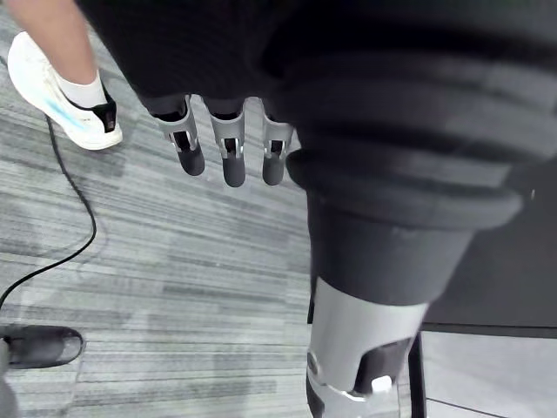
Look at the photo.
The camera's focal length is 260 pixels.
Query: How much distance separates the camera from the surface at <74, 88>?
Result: 485 millimetres
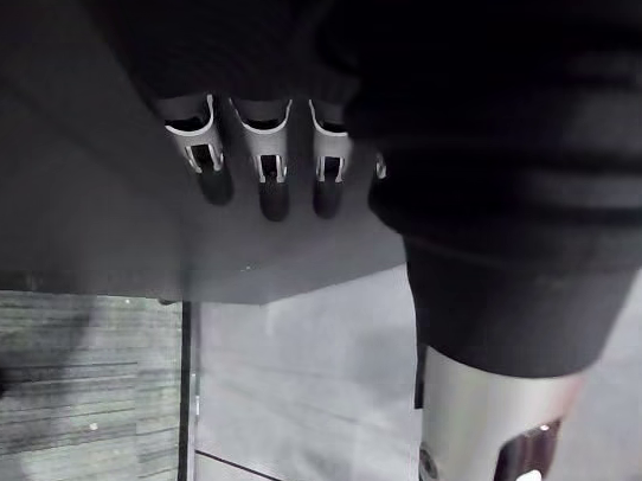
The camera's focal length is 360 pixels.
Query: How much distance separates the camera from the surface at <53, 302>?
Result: 623 millimetres
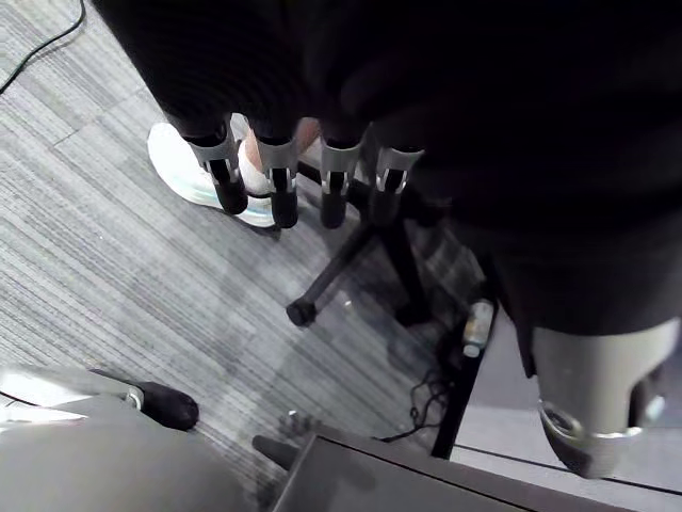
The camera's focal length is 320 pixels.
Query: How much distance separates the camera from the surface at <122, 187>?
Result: 551 millimetres
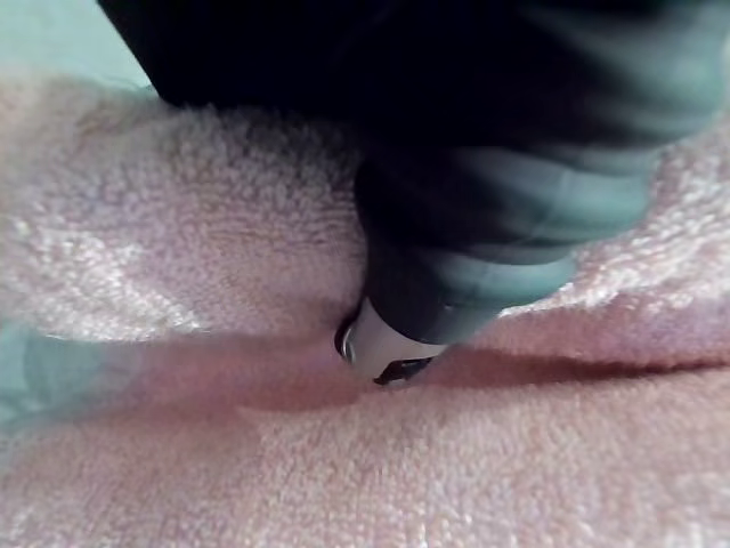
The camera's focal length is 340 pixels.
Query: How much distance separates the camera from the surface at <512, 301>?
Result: 81 millimetres
